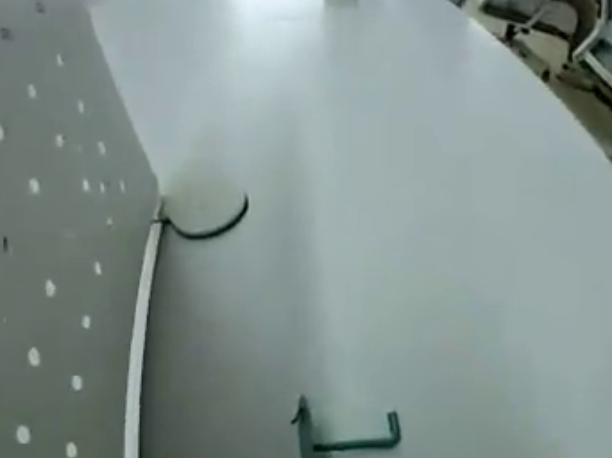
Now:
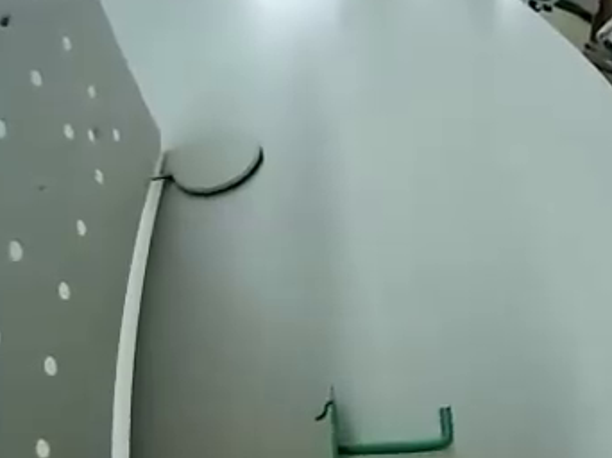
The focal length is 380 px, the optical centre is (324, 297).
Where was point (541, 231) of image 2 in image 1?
[493, 260]
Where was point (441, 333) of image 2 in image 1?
[400, 352]
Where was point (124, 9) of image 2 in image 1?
[117, 45]
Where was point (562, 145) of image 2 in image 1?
[520, 177]
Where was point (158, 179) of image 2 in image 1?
[157, 223]
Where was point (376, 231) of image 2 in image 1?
[345, 267]
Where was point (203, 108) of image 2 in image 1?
[194, 153]
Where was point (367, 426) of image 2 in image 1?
[336, 427]
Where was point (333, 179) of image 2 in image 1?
[309, 221]
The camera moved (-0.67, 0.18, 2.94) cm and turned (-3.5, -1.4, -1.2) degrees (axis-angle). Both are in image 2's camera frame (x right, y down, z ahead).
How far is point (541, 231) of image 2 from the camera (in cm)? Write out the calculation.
Match in image 1: (493, 260)
Lens distortion: too large to triangulate
Depth ≈ 16.0 cm
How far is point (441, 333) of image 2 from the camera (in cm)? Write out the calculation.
Match in image 1: (400, 352)
Lens distortion: small
Corrected for the turn = (400, 352) rotated by (3.5, 1.4, 1.2) degrees = (408, 330)
Shift in x = 408 - 441 = -33 px
Pixels from centre = 408 - 324 = 84 px
Depth = (focal length · move right - pixels from centre · move ahead) / shift = (380 · (-0.67) - 84 · 2.94) / (-33) = (-254.6 - 246.96) / (-33) = -501.56 / (-33) = 15.2 cm
